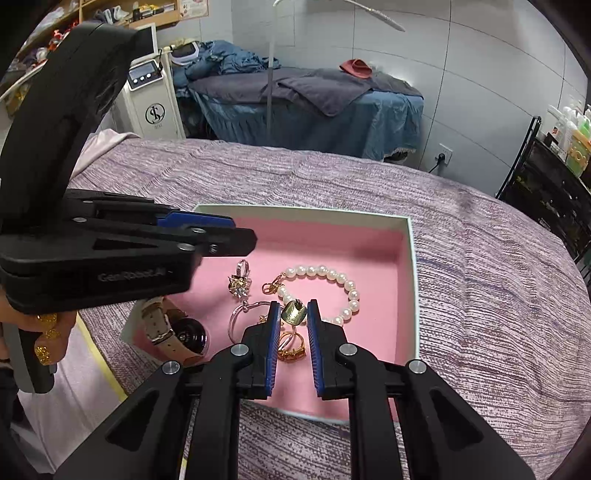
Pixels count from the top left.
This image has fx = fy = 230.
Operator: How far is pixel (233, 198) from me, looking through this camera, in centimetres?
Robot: 28.7
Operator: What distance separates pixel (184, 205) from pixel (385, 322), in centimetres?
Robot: 28.8
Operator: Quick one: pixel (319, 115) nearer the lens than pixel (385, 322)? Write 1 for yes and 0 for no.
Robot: 0
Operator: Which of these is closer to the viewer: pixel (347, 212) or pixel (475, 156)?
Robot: pixel (347, 212)
